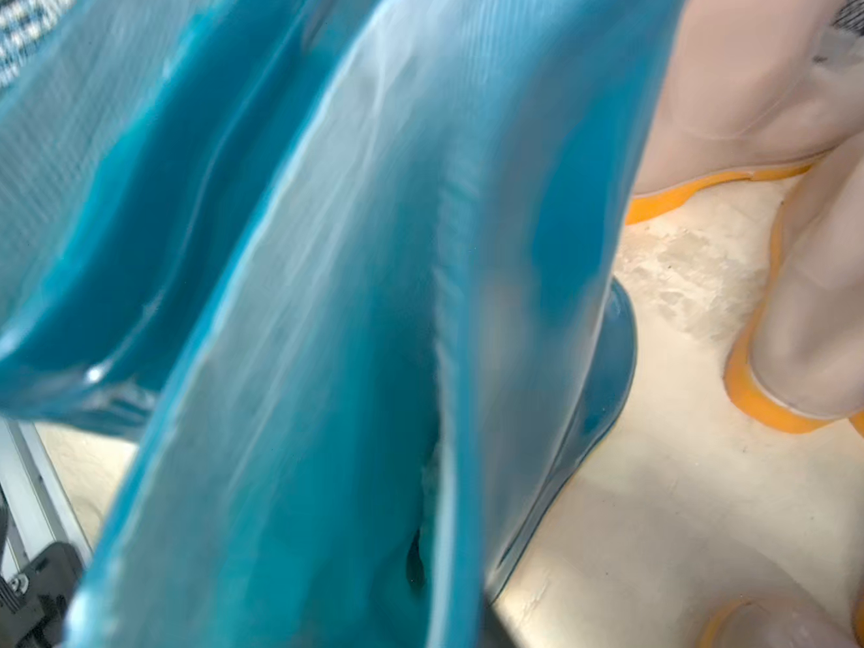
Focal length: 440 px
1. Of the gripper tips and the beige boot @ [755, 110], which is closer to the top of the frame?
the beige boot @ [755, 110]
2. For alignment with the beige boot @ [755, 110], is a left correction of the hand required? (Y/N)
N
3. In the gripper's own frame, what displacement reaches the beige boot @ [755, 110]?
right: 261 mm; up: 84 mm; forward: 271 mm
